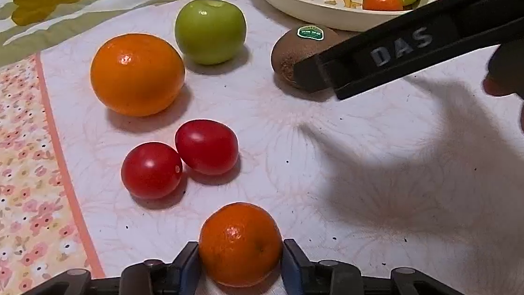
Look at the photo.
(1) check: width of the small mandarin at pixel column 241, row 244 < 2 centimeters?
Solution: nope
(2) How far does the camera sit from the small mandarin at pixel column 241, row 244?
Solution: 13.3 centimeters
